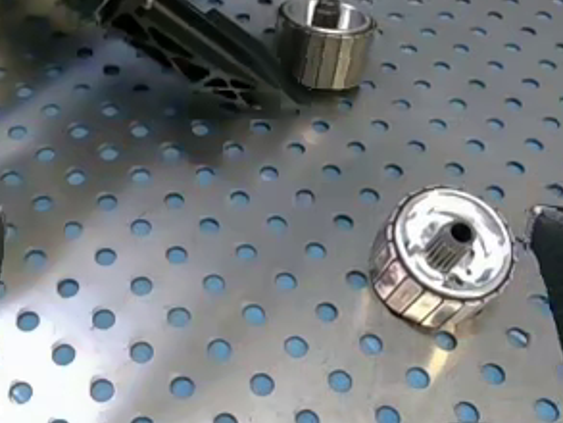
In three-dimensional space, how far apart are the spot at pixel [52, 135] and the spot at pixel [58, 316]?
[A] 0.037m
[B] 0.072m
[B]
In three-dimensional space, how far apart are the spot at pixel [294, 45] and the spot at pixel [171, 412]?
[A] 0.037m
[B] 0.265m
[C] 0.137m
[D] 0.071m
[C]
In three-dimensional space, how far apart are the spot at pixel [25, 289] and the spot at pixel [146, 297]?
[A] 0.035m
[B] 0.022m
[A]
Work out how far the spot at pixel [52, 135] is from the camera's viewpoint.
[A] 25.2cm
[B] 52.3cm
[A]
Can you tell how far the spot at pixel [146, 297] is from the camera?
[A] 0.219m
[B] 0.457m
[A]
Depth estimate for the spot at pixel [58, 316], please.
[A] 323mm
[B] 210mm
[B]
